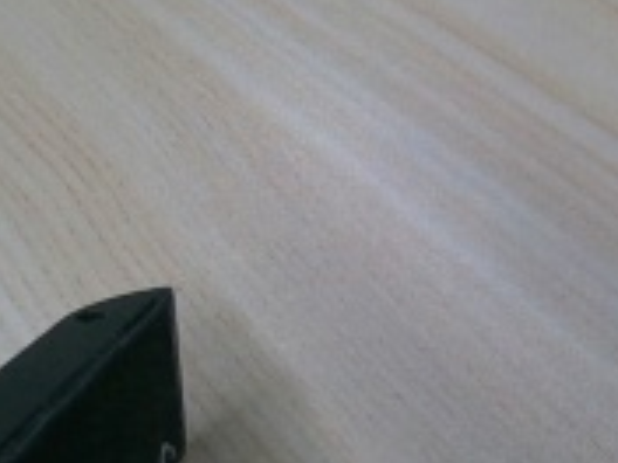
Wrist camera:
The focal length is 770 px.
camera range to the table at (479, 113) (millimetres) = 124
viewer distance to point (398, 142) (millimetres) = 123
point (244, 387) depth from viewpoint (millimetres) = 105
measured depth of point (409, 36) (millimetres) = 135
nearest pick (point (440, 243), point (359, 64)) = point (440, 243)
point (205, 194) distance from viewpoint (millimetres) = 123
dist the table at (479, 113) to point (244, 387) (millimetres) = 58
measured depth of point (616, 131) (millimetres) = 118
